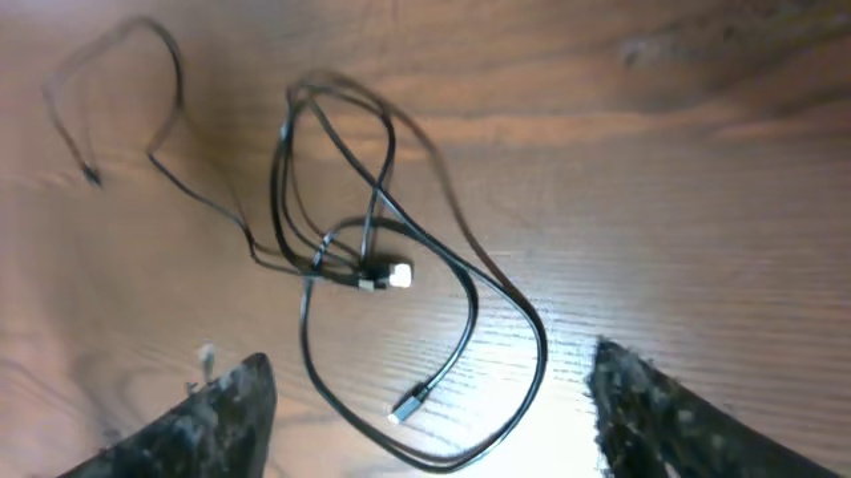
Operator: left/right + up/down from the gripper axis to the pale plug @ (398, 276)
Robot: 16 millimetres left, then 67 millimetres down
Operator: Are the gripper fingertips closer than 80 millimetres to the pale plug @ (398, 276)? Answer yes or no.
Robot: no
